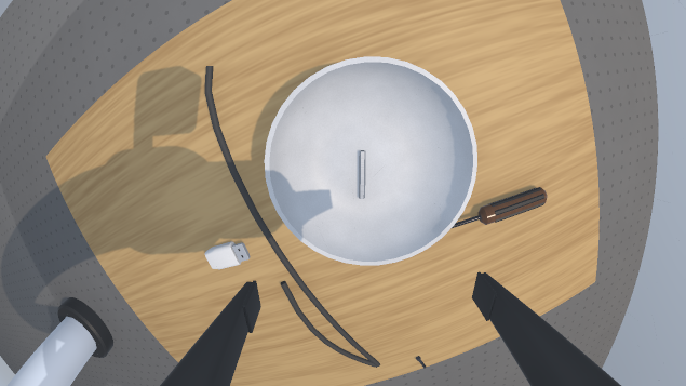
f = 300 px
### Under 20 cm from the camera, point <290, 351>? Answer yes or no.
no

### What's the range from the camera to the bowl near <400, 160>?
19 cm

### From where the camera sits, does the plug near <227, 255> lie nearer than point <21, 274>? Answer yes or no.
yes

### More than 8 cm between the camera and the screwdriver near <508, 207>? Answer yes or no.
yes

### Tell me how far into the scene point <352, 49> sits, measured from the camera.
18 cm

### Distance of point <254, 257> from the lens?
22 cm

